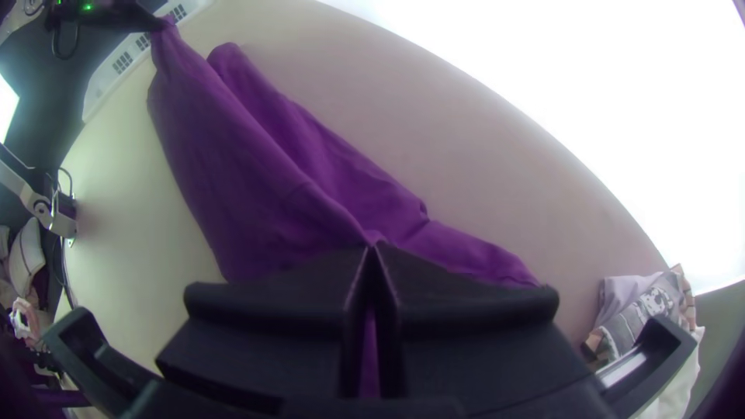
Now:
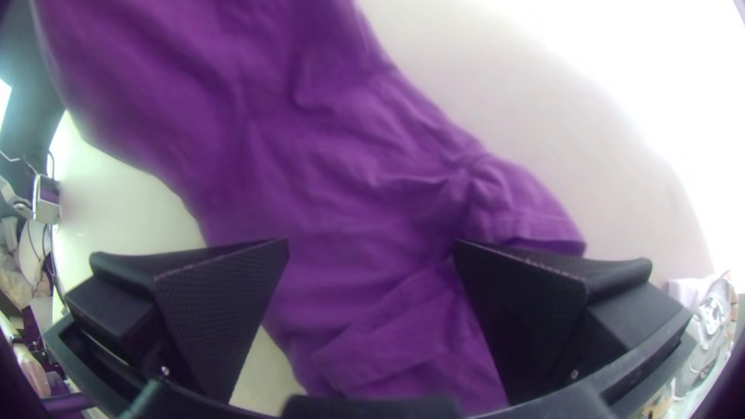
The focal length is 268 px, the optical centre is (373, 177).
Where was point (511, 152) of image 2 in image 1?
[447, 188]
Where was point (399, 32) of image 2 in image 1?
[373, 107]
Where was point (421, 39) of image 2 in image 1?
[388, 111]
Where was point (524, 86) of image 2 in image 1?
[461, 141]
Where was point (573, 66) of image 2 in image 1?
[504, 121]
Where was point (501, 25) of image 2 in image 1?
[448, 96]
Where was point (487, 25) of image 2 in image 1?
[437, 97]
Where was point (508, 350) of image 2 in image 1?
on the gripper
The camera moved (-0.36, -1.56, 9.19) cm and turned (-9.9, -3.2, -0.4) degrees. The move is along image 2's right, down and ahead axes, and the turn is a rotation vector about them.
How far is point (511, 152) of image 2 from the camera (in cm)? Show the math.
Same point in image 1: (447, 188)
Lens distortion: too large to triangulate
Depth ≈ 16.1 cm
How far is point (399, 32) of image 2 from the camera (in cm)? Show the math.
Same point in image 1: (373, 107)
Lens distortion: too large to triangulate
Depth ≈ 19.5 cm
